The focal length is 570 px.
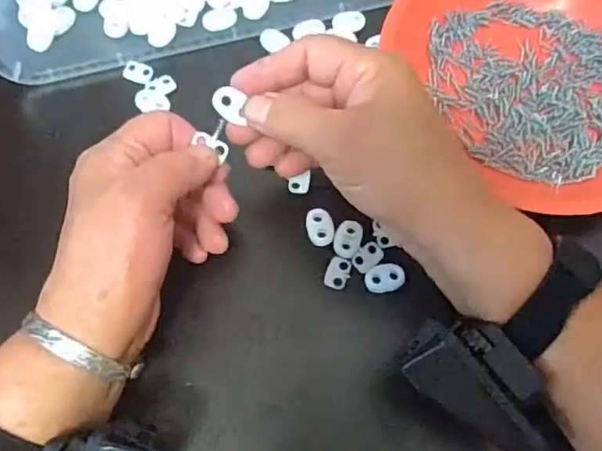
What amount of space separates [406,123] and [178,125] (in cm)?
11.4

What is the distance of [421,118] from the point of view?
0.246 metres

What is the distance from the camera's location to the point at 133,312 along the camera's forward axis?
0.246m

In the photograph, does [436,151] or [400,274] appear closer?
[436,151]

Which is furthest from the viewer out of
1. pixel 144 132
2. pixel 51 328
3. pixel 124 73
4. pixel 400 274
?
pixel 124 73

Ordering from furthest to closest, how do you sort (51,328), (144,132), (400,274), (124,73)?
(124,73) → (400,274) → (144,132) → (51,328)

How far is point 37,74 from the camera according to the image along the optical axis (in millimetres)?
364

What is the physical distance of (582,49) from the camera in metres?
0.374

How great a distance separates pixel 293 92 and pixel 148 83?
0.125m

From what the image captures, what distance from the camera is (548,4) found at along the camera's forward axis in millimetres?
386

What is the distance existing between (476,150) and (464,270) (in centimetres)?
12.6

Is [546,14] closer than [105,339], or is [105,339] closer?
[105,339]

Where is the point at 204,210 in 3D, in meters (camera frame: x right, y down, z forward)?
(-0.051, -0.008, 0.302)

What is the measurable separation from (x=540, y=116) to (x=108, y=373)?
0.289 meters

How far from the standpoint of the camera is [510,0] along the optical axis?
387 mm

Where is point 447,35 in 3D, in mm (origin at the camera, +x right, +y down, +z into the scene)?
(99, -128, 378)

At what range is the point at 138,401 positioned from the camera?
11.57 inches

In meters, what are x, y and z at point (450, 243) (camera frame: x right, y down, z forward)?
(0.066, 0.008, 0.247)

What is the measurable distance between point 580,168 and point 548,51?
9.0cm

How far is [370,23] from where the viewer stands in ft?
1.274

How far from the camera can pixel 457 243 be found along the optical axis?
24.6 cm

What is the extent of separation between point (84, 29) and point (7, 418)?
0.836 ft

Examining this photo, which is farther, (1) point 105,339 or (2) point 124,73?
(2) point 124,73
